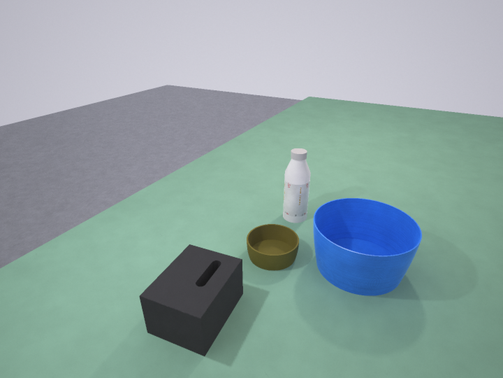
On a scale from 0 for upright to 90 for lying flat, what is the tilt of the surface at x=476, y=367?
Approx. 90 deg.
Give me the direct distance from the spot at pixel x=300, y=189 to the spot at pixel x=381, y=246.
Approx. 177 mm.
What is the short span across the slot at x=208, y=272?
Approx. 14 mm.
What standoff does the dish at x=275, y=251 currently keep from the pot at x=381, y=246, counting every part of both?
Approx. 25 mm.
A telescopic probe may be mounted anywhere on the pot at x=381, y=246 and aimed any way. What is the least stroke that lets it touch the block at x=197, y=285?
Approx. 122 mm.
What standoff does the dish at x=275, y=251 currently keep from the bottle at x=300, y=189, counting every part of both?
Approx. 66 mm.
